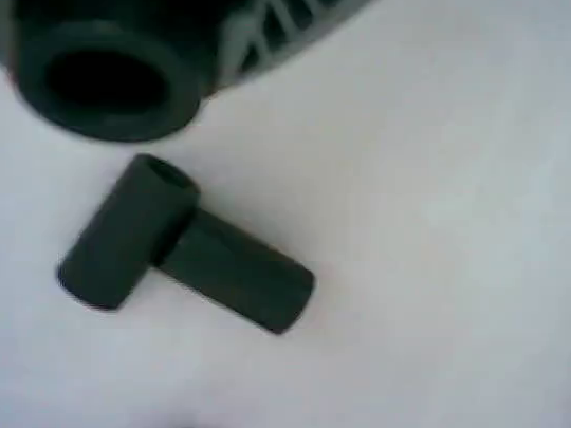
Checking: how far is the surface at (568, 399) from my camera right now?
Answer: About 22 cm.
Checking: how far is the surface at (545, 356) from my camera right now?
Answer: About 23 cm.
Checking: how far is the surface at (532, 324) from my camera right now?
Answer: About 24 cm.
Checking: how far is the surface at (269, 350) from my camera right now?
Answer: About 24 cm.
